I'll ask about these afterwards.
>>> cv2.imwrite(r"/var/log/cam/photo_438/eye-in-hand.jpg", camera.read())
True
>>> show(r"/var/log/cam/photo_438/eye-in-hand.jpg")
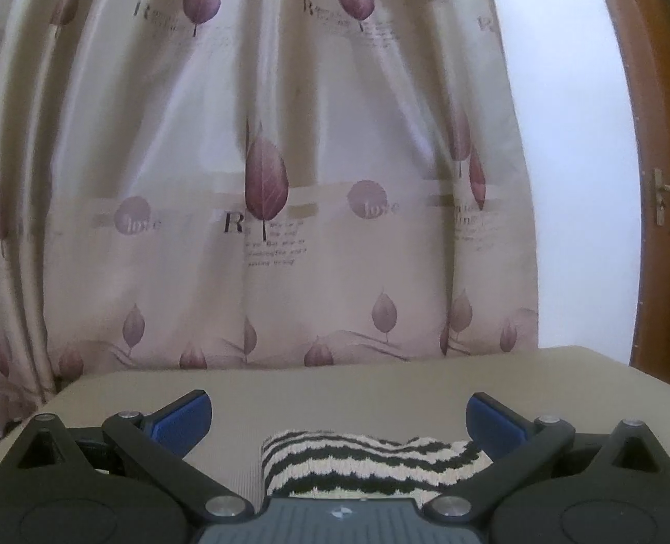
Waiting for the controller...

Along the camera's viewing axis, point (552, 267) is 32.3 inches out.
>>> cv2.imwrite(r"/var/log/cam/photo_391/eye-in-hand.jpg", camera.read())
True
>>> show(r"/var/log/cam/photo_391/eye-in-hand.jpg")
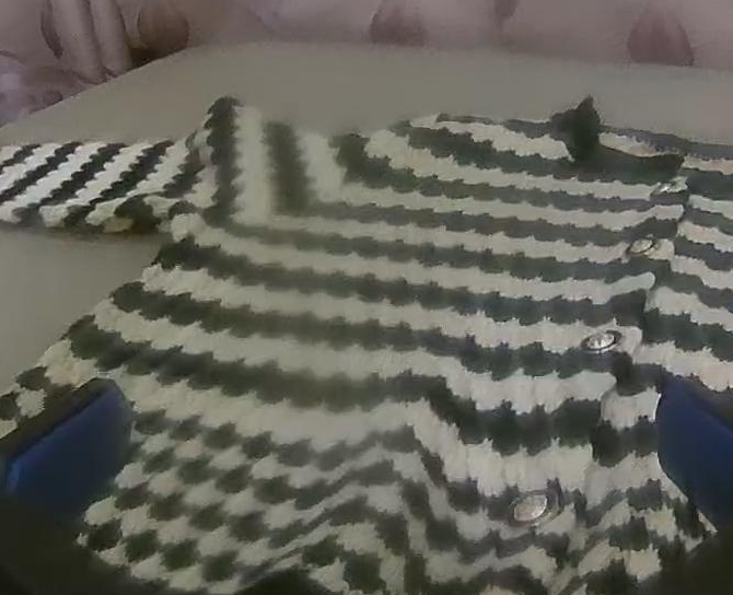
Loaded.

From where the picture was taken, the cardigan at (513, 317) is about 13.6 inches away.
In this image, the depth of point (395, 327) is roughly 13.7 inches.
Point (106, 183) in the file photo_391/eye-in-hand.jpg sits 19.9 inches from the camera.
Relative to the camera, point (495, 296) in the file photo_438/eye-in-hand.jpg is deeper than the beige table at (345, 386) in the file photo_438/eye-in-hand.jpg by 5.1 inches.
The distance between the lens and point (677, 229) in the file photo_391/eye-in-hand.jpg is 15.4 inches.
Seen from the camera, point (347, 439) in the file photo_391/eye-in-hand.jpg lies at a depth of 11.5 inches.
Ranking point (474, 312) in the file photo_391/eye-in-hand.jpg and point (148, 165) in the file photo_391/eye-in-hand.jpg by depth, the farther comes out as point (148, 165) in the file photo_391/eye-in-hand.jpg.
